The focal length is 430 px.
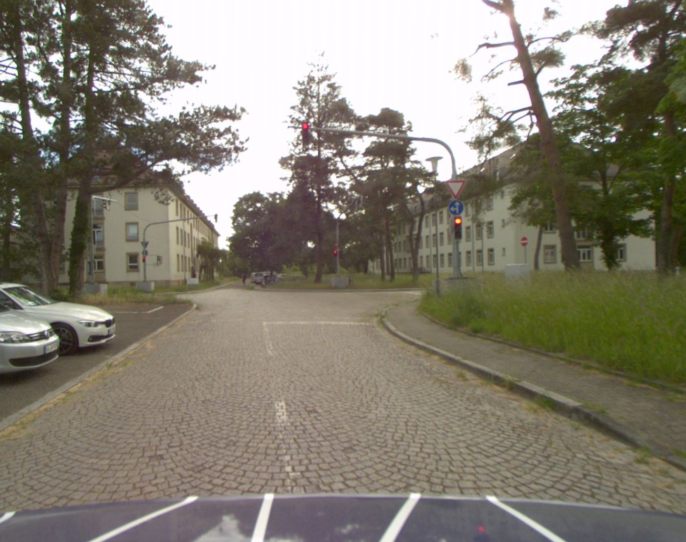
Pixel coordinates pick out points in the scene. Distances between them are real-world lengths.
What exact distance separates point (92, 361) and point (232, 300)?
55.9 feet

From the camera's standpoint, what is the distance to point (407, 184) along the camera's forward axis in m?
35.3

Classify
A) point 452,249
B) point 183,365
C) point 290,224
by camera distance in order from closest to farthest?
1. point 183,365
2. point 290,224
3. point 452,249

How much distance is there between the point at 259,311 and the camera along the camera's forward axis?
59.1ft

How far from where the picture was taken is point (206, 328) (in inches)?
514

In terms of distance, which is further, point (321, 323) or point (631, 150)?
point (631, 150)

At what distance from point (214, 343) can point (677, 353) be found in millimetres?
8359

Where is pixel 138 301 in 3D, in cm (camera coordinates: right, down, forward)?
(-1059, 155, 2076)

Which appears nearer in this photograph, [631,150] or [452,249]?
[631,150]

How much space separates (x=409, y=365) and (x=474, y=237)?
192ft

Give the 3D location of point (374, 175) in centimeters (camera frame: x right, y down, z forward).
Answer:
(238, -833, 3883)

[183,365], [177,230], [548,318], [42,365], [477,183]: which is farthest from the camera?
[177,230]

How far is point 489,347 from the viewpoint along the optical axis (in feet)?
30.2

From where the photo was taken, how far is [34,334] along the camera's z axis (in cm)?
610

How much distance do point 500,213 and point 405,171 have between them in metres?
22.8

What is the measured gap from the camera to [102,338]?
8.16 metres

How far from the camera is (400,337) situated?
10989 millimetres

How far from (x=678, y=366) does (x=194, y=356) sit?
7.52 m

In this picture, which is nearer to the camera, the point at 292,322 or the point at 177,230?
the point at 292,322

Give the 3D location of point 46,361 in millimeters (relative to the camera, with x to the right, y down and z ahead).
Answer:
(-4625, 1413, 6044)

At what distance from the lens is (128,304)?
65.7 ft

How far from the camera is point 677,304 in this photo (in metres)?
7.16

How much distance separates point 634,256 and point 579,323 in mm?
57313
